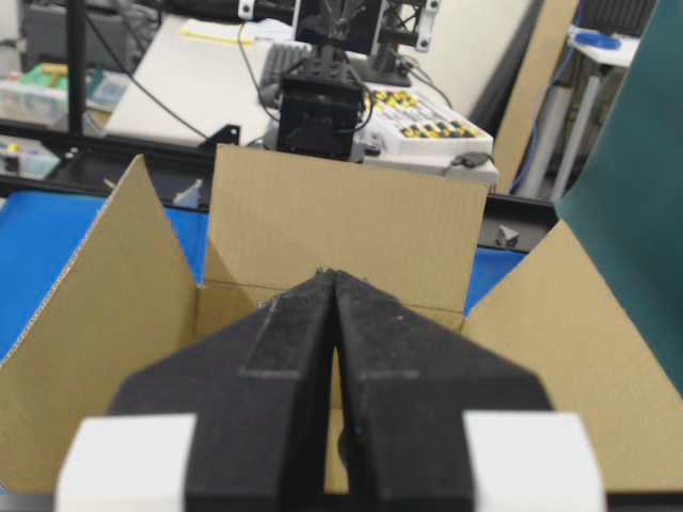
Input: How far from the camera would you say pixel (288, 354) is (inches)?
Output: About 4.0 inches
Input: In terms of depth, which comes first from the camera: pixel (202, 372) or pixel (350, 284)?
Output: Pixel (202, 372)
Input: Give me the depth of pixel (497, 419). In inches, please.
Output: About 3.3 inches
